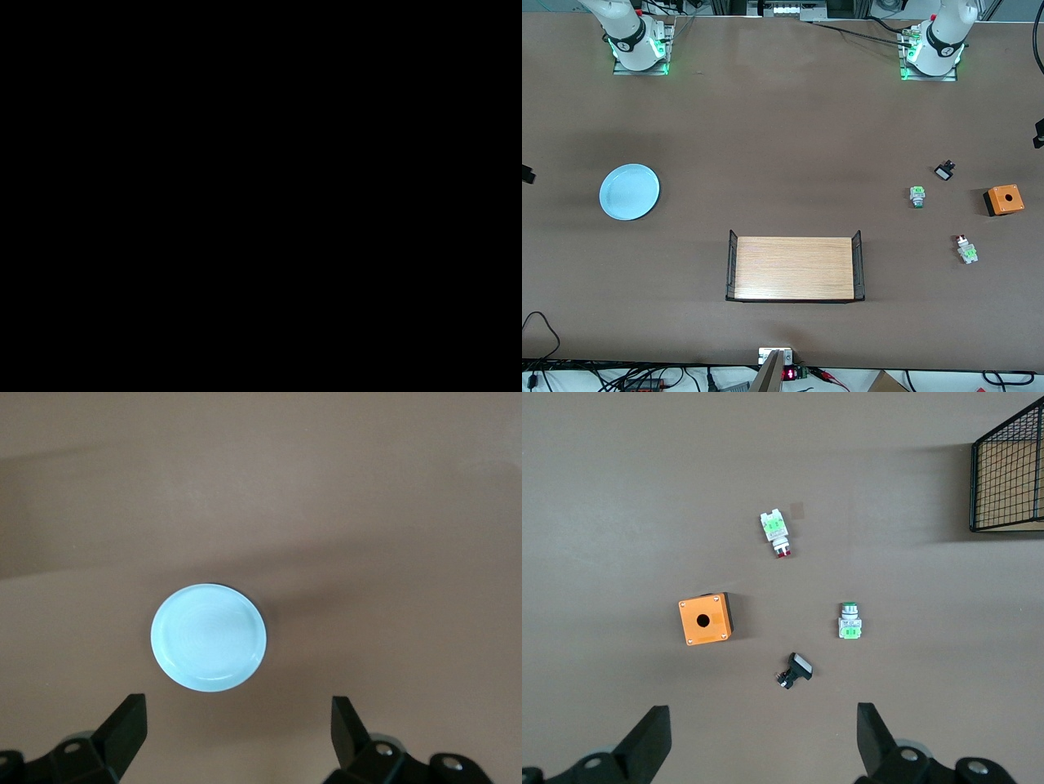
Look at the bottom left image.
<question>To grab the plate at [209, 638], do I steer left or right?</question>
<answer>Left.</answer>
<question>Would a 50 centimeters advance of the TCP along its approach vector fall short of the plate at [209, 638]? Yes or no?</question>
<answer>No.</answer>
